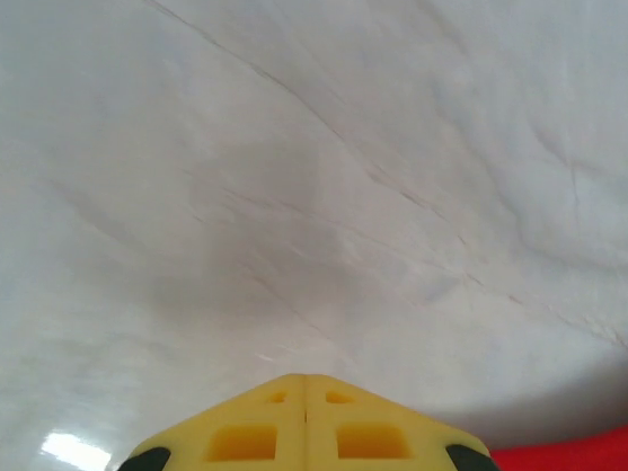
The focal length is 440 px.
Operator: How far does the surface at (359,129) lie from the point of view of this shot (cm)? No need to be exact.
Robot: 11 centimeters.
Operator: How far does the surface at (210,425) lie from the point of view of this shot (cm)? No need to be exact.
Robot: 7 centimeters.
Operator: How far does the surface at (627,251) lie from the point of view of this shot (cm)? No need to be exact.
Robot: 12 centimeters.
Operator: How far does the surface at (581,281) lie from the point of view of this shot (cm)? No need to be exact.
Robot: 12 centimeters.
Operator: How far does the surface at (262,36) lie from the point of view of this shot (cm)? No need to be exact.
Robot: 10 centimeters.
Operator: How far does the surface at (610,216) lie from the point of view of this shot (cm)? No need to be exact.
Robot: 12 centimeters.
